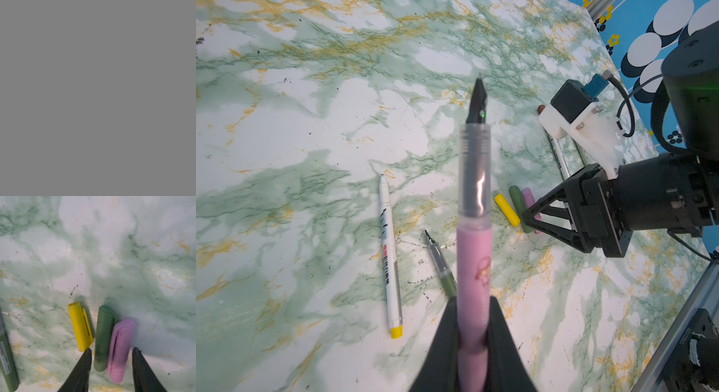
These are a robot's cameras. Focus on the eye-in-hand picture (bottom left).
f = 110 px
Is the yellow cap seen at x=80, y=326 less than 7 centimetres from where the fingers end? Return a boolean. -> true
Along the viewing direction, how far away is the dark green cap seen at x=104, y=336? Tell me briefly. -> Close to 9.2 centimetres.
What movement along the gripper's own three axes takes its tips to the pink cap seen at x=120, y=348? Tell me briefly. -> Looks like 0.9 centimetres right, 0.7 centimetres up and 0.1 centimetres back.
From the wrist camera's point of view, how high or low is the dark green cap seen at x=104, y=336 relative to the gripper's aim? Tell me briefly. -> Should be 1.3 centimetres up.
